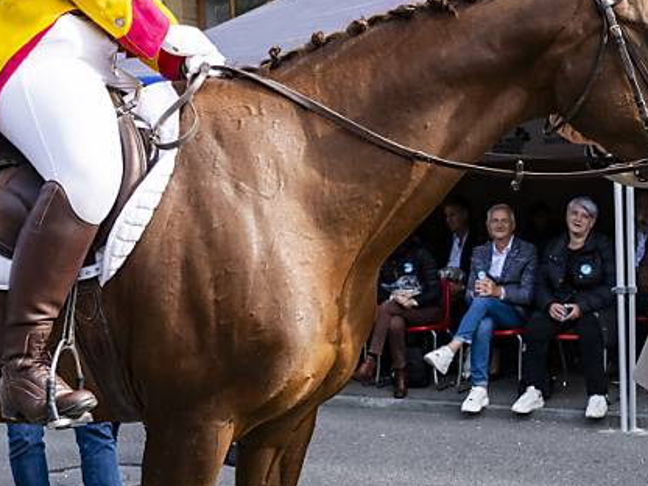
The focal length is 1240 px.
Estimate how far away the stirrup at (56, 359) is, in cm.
313.3
